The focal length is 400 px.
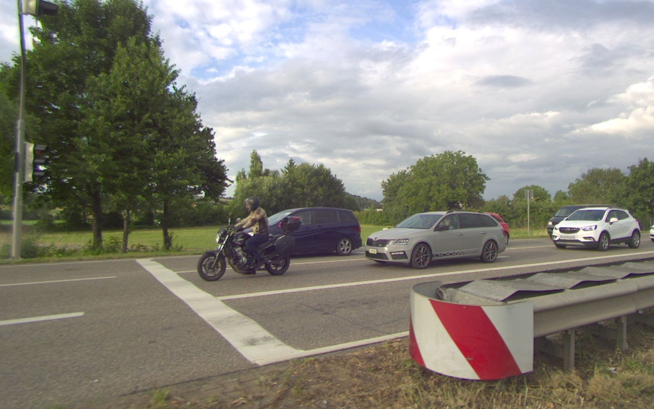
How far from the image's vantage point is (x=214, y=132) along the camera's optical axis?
22166 mm

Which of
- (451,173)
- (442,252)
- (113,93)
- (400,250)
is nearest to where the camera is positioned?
(400,250)

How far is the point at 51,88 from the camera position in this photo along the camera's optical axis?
1753 centimetres

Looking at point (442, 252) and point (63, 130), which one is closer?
point (442, 252)

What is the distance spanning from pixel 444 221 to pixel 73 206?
211ft

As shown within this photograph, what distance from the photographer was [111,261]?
10.8 metres

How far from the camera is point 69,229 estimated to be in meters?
58.2

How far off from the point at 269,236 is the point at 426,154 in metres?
70.7

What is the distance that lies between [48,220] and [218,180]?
51685 millimetres

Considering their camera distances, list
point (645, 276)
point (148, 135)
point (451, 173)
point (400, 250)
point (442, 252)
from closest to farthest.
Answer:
point (645, 276) < point (400, 250) < point (442, 252) < point (148, 135) < point (451, 173)

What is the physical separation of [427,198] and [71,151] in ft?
201

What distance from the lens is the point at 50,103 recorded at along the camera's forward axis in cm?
1949

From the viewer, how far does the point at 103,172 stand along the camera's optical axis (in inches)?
667

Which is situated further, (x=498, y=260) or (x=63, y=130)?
(x=63, y=130)

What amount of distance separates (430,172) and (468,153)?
8.17m

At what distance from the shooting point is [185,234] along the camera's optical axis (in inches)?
1821

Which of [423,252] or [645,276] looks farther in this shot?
[423,252]

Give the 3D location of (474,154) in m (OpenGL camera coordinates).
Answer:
(26.88, 8.69, -71.67)

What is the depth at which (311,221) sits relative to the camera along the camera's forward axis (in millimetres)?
12775

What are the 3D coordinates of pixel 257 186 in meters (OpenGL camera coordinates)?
(-13.88, 3.56, -79.96)

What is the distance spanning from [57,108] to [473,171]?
214 feet

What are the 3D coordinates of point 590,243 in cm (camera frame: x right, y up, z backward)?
(1078, -154, -1614)

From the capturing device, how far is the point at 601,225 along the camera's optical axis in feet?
49.0
